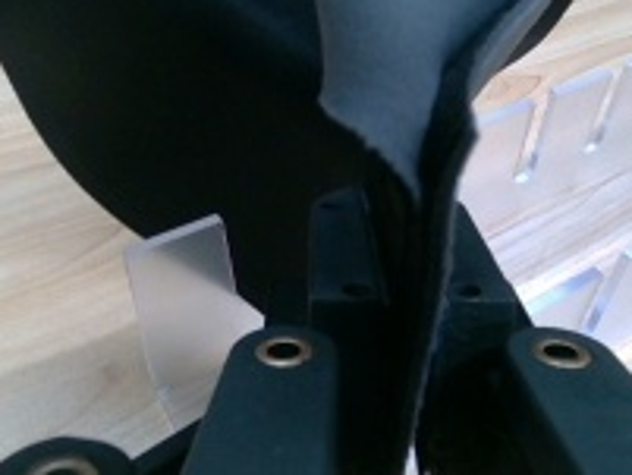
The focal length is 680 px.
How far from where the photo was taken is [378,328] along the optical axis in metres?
0.082

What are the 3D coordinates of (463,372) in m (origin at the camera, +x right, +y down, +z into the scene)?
(0.018, 0.016, 0.083)

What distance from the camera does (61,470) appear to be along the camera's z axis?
0.061m

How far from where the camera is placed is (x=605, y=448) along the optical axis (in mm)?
61

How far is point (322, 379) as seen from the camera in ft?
0.231

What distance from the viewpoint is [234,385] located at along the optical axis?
0.070 metres

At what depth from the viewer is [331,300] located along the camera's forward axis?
0.081 m

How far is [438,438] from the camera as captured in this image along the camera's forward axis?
8.6 centimetres

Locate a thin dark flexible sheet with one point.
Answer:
(168, 36)

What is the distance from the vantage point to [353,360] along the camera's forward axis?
3.27 inches
